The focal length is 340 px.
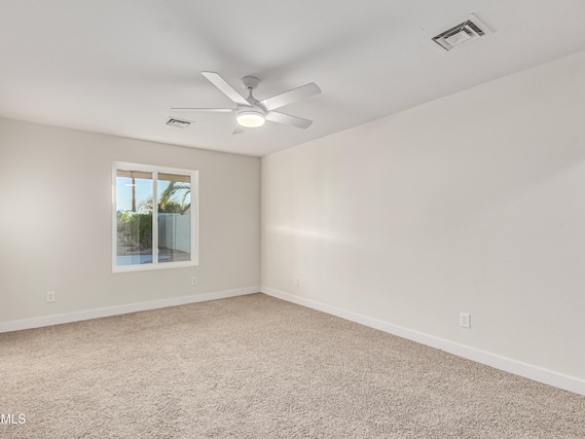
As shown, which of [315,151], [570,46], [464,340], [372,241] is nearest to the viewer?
[570,46]

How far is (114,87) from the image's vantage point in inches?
115

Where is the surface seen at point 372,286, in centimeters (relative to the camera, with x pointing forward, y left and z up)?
(400, -92, -77)

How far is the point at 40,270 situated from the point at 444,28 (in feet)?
15.2

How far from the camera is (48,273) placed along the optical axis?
157 inches

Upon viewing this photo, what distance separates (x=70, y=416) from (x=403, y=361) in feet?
8.32

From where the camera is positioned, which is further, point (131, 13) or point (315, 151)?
point (315, 151)

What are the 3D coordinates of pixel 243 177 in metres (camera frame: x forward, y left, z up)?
(5.71, 0.83, 0.70)

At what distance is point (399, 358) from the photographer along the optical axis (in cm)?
312

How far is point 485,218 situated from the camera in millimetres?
3043

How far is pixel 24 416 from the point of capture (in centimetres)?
210

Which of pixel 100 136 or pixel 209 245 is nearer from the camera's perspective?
pixel 100 136

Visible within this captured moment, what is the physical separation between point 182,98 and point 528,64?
2872mm

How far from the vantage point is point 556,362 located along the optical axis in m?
2.63

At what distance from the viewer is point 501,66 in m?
2.71

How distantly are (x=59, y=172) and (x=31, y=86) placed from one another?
4.63 feet

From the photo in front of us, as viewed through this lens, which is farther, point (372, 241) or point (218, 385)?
point (372, 241)

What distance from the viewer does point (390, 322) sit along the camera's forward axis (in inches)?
150

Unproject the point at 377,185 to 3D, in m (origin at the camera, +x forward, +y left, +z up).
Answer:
(3.95, -0.96, 0.39)

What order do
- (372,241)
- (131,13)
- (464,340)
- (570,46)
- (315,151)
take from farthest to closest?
(315,151) → (372,241) → (464,340) → (570,46) → (131,13)

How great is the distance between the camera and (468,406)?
2.32 meters

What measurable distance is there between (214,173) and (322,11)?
3.71m

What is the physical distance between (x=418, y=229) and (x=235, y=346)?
7.11 ft
